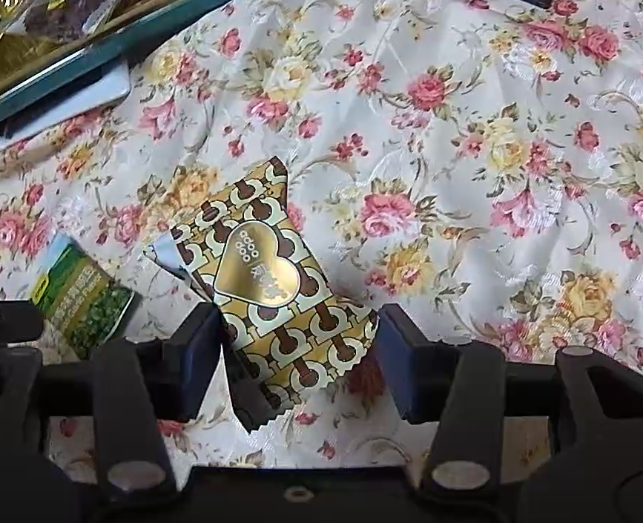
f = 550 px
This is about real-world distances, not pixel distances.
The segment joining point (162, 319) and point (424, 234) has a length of 14.9 cm.
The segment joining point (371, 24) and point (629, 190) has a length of 17.9 cm.
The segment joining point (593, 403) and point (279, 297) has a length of 8.4 cm.
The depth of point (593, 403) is 7.4 cm.
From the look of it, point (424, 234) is 27.6 cm from the camera.
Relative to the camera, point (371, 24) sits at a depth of 31.2 cm.
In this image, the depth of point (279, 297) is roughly 13.9 cm.
